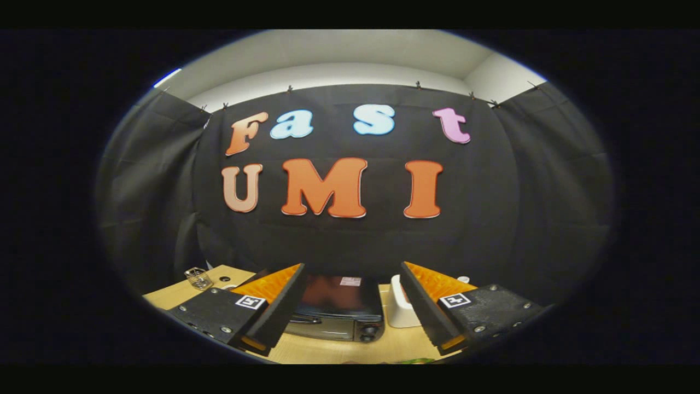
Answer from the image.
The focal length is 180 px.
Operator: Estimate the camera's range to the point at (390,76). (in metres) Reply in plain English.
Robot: The depth is 0.776 m.
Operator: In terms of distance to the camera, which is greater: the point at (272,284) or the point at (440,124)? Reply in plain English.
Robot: The point at (440,124) sits farther back.
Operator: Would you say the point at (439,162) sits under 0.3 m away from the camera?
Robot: nope
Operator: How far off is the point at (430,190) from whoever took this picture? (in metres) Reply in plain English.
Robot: Somewhere near 0.706 m.
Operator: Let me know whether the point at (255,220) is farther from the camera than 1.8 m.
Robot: nope
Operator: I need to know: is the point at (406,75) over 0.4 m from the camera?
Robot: yep
